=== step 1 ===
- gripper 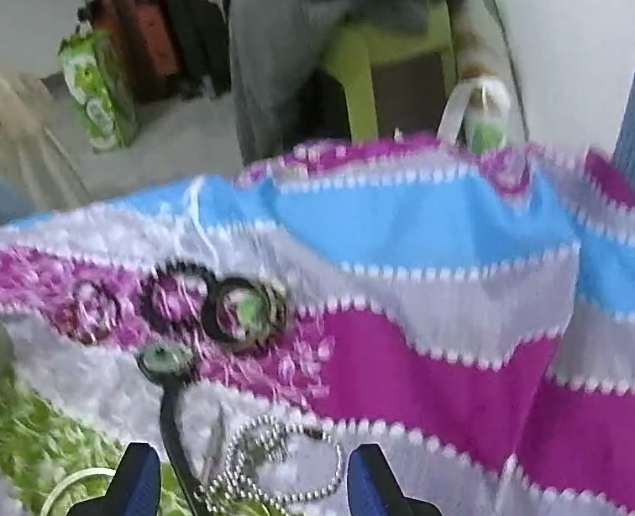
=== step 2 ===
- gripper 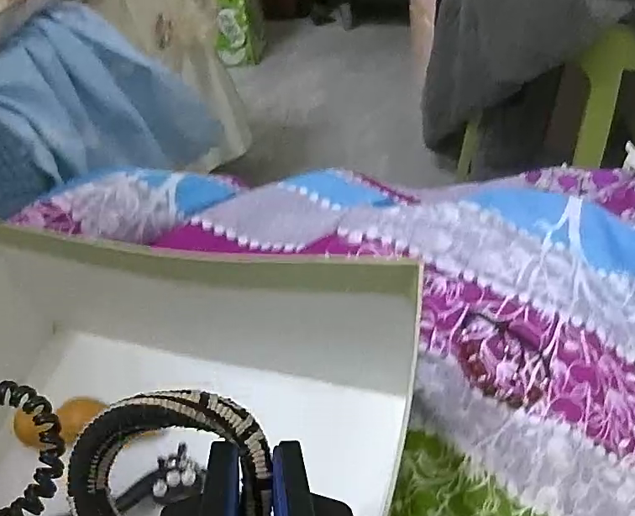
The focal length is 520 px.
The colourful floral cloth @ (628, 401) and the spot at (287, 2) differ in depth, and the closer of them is the colourful floral cloth @ (628, 401).
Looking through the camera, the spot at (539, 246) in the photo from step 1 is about 259 mm away.
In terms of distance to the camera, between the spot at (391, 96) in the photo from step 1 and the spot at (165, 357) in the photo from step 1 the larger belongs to the spot at (391, 96) in the photo from step 1.
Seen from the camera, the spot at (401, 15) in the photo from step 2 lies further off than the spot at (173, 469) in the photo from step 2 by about 1198 mm.
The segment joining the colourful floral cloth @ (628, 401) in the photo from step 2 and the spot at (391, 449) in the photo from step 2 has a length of 143 mm.
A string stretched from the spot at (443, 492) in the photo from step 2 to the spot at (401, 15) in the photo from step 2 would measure 1500 mm.
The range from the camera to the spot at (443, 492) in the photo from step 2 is 216 mm.
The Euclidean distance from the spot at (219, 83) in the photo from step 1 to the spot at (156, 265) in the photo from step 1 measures 1394 mm.
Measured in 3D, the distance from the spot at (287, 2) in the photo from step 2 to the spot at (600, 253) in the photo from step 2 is 1446 mm.
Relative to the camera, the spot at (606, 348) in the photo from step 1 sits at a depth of 244 mm.
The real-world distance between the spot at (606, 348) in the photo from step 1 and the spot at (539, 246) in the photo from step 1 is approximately 66 mm.
